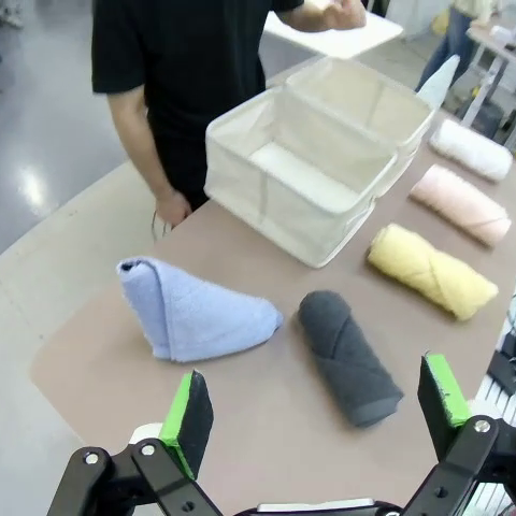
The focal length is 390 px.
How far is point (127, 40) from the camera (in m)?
0.57
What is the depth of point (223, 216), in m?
0.70
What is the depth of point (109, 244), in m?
1.68
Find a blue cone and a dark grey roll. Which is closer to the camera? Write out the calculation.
Blue cone: at (195, 311), depth ≈ 46.4 cm
Dark grey roll: at (348, 356), depth ≈ 51.5 cm
Depths: 46.4 < 51.5
Closer to the camera: blue cone
